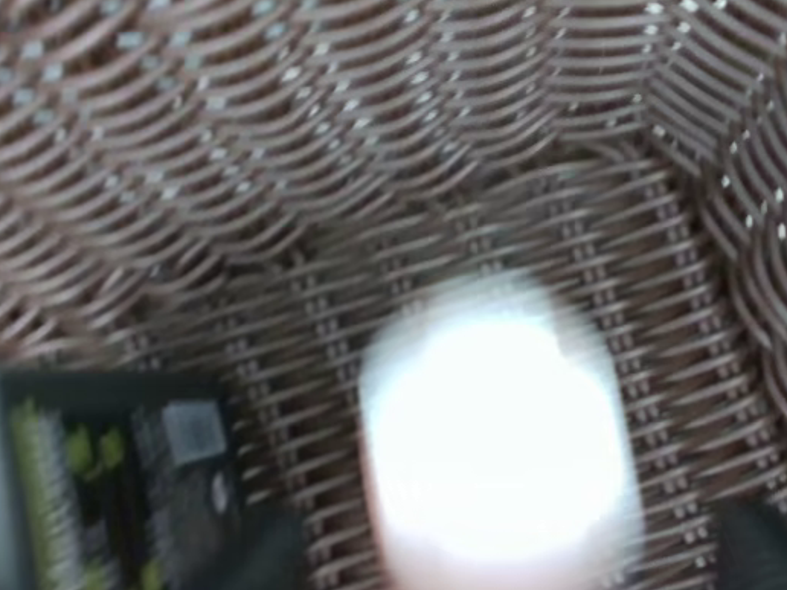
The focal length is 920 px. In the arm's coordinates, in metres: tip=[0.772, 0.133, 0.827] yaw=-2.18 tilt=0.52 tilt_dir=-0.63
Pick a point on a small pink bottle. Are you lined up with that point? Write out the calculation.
Small pink bottle: at (499, 459)
Going straight down, the gripper lands at: (494, 481)
Error right in the picture ≈ 0.001 m
Error up in the picture ≈ 0.006 m
Picture right, in the arm's axes = (cos(yaw), sin(yaw)) = (cos(-2.18), sin(-2.18)) = (-0.572, -0.820)
Picture up, in the arm's axes = (-sin(yaw), cos(yaw)) = (0.820, -0.572)
Move = error right · picture right + error up · picture up = 0.001 · (-0.572, -0.820) + 0.006 · (0.820, -0.572) = (0.004, -0.004) m
Target = tip + move = (0.772, 0.133) + (0.004, -0.004) = (0.776, 0.129) m
Length of the move = √(0.004² + (-0.004)²) = 0.006 m
Lined up (within 0.02 m)? 0.006 < 0.02, so yes
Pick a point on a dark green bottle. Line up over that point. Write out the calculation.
Dark green bottle: at (121, 506)
Going straight down, the gripper lands at: (494, 481)
Error right in the picture ≈ -0.059 m
Error up in the picture ≈ 0.003 m
Picture right, in the arm's axes = (cos(yaw), sin(yaw)) = (cos(-2.18), sin(-2.18)) = (-0.572, -0.820)
Picture up, in the arm's axes = (-sin(yaw), cos(yaw)) = (0.820, -0.572)
Move = error right · picture right + error up · picture up = -0.059 · (-0.572, -0.820) + 0.003 · (0.820, -0.572) = (0.036, 0.047) m
Target = tip + move = (0.772, 0.133) + (0.036, 0.047) = (0.808, 0.180) m
Length of the move = √(0.036² + 0.047²) = 0.059 m
Lined up to begin with (within 0.02 m)? 0.059 ≥ 0.02, so no
